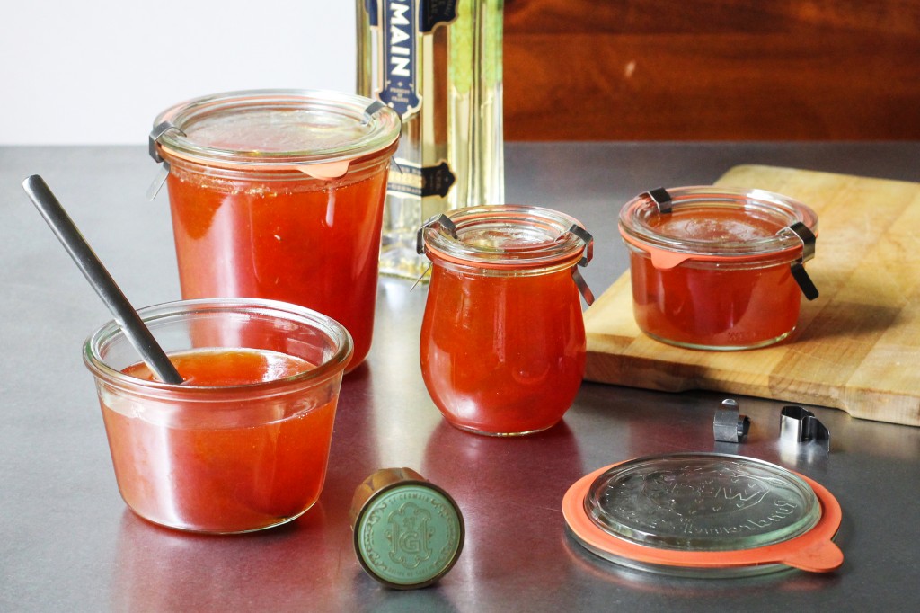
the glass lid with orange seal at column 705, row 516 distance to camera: 74.8cm.
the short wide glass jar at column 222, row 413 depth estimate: 73.4cm.
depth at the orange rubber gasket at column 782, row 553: 72.7cm.
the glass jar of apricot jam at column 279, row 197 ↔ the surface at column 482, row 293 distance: 10.5cm.
